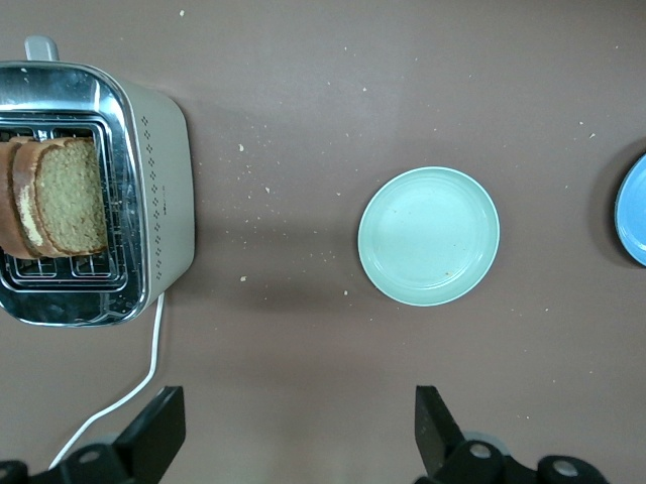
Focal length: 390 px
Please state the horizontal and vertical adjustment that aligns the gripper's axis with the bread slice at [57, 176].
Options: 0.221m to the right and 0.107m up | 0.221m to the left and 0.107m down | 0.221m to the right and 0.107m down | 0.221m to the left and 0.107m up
0.221m to the left and 0.107m up
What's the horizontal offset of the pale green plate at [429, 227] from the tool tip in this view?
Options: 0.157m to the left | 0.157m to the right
0.157m to the right
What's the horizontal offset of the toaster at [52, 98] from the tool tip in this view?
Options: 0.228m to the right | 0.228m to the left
0.228m to the left
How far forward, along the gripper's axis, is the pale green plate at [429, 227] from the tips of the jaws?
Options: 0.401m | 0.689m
0.401m
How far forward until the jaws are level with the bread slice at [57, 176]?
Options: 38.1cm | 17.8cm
17.8cm
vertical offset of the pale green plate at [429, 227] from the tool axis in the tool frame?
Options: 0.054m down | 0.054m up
0.054m up
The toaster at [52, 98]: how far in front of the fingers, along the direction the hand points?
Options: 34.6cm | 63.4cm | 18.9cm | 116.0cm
18.9cm
